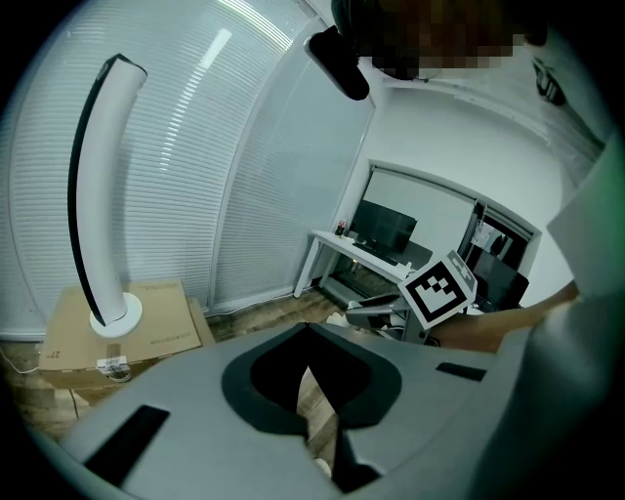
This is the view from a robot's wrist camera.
Q1. What's farther from the viewpoint: point (349, 154) or point (274, 158)?
A1. point (349, 154)

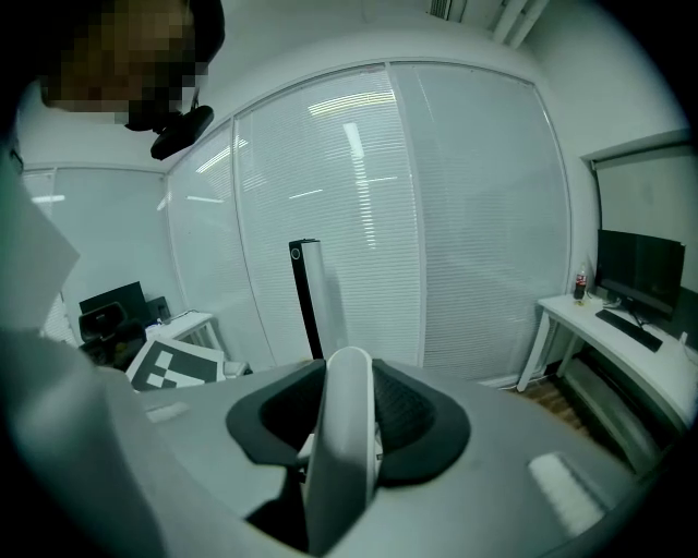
Q2. What's farther from the viewpoint: point (435, 234) or point (248, 225)?
A2. point (248, 225)

